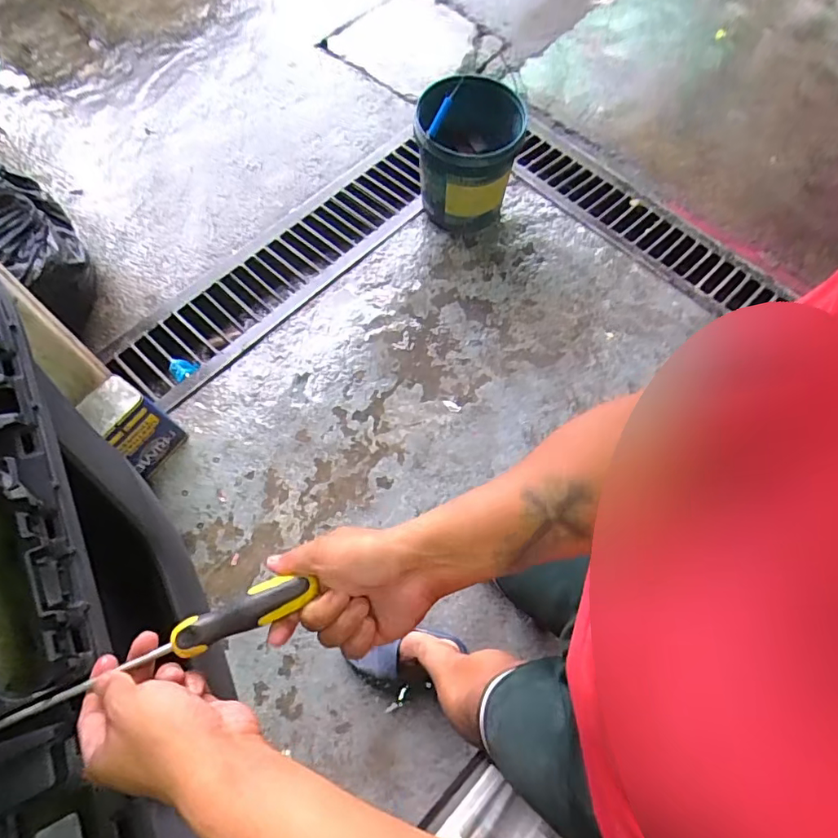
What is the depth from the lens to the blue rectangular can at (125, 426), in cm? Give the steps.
Edge pixels: (96, 388), (167, 457)
Physical size across the line of sight ≈ 24.6 cm
Size in the image = √((167 - 96)² + (457 - 388)²) = 99 px
Focal length ≈ 510 px
Depth = focal length × physical size / size in the image = 510 × 24.6 / 99 = 126.7 cm
